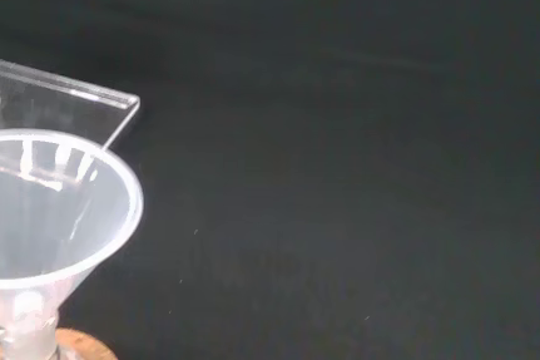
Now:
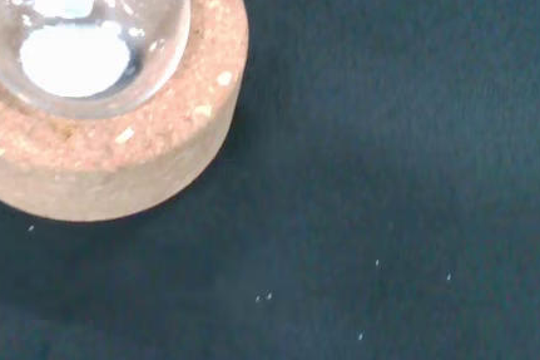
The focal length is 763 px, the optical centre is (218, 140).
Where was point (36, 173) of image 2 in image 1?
out of view
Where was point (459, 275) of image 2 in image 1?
out of view
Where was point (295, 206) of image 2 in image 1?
out of view
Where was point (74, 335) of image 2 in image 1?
out of view
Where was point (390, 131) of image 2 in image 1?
out of view
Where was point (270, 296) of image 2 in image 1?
out of view
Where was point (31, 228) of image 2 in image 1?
out of view
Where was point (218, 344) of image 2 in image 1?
out of view
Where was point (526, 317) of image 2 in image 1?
out of view
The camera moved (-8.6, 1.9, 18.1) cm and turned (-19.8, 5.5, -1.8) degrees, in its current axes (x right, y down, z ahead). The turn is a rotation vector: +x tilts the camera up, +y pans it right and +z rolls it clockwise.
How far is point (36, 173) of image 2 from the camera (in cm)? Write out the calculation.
In image 1: out of view, so can't triangulate
Depth ~ 16.3 cm
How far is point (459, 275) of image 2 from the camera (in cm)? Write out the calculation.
In image 1: out of view, so can't triangulate
Depth ~ 19.2 cm
